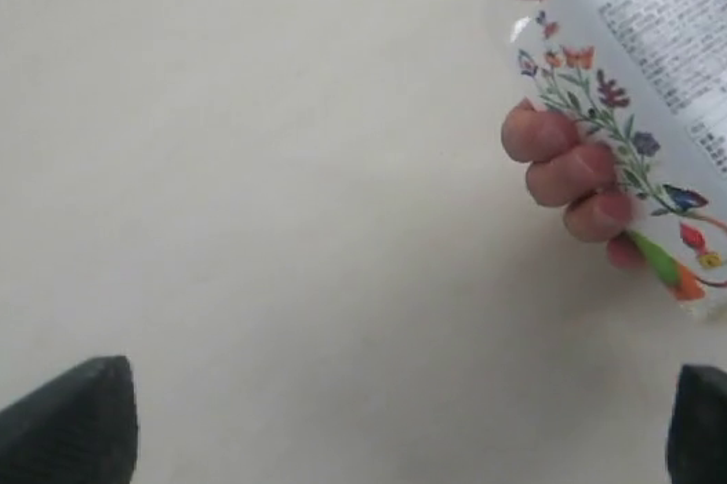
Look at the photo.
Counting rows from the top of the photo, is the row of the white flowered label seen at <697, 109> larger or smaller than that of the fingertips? The row number is smaller for the white flowered label seen at <697, 109>.
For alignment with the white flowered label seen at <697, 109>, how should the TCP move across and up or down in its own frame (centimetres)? It's 8.2 centimetres to the right and 3.5 centimetres up in the gripper's frame.
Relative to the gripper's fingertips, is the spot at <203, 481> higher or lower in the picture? The spot at <203, 481> is lower in the picture.
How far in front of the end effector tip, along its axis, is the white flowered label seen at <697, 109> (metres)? Approximately 0.094 metres.
